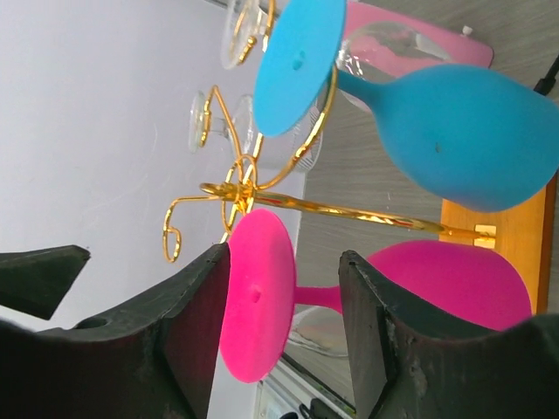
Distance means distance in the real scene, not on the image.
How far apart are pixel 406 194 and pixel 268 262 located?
42.9 cm

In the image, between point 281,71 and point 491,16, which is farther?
point 491,16

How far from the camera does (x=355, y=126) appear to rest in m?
0.67

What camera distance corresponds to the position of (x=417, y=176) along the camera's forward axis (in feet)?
0.71

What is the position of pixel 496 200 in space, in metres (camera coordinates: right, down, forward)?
(0.131, -0.006, 0.223)

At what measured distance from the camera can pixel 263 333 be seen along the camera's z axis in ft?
0.51

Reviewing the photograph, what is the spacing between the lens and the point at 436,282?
0.20 meters

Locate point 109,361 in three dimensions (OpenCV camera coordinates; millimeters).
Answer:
(-23, 20, 51)

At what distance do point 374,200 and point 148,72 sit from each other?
479 mm

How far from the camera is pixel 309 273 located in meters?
0.74

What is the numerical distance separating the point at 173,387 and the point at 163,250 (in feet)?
2.18

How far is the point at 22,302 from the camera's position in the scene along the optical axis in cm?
26.6

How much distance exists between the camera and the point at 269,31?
0.722ft

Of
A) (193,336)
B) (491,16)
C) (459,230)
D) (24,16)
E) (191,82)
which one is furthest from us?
(191,82)

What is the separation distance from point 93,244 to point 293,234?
1.293ft

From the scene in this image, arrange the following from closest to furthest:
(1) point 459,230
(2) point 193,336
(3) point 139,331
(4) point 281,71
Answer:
(3) point 139,331 < (2) point 193,336 < (4) point 281,71 < (1) point 459,230

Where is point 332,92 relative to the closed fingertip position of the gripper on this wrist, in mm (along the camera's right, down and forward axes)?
(20, -65, 4)

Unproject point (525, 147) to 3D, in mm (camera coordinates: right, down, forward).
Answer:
(134, -34, 201)

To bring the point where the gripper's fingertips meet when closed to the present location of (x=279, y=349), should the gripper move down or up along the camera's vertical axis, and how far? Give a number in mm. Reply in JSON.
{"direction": "down", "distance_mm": 37}

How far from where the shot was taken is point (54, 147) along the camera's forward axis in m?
0.64

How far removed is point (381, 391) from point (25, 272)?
259 millimetres

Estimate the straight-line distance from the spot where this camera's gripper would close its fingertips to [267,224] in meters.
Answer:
0.02

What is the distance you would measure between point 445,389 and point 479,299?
0.17 metres

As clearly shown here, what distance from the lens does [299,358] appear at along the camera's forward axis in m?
0.73

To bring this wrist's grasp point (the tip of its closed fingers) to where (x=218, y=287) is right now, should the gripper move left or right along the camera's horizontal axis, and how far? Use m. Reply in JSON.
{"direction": "left", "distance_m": 0.021}

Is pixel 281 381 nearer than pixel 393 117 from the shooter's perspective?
No

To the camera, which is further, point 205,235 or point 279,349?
point 205,235
